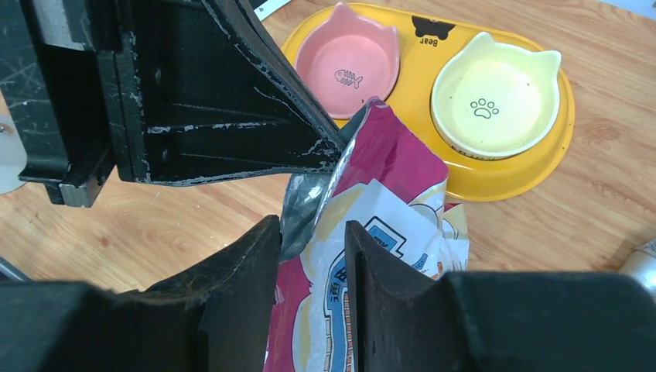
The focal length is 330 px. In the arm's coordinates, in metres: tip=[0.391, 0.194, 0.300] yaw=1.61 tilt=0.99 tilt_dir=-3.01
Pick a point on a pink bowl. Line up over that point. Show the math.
Pink bowl: at (347, 57)
Going straight down, the gripper lands at: (311, 224)
Gap right in the picture ≈ -0.005 m, ignoring height (the point only appears right of the landing spot because of the viewpoint)
Gap up in the picture ≈ 0.206 m
Picture right, in the arm's axes = (cos(yaw), sin(yaw)) = (cos(1.61), sin(1.61)) = (-0.039, 0.999)
Picture up, in the arm's axes = (-sin(yaw), cos(yaw)) = (-0.999, -0.039)
Move = gap right · picture right + gap up · picture up = -0.005 · (-0.039, 0.999) + 0.206 · (-0.999, -0.039) = (-0.206, -0.013) m
Goal = tip + move = (0.391, 0.194) + (-0.206, -0.013) = (0.185, 0.181) m
Length of the move = √((-0.206)² + (-0.013)²) = 0.206 m
Already lined up (within 0.02 m)? 0.206 ≥ 0.02, so no
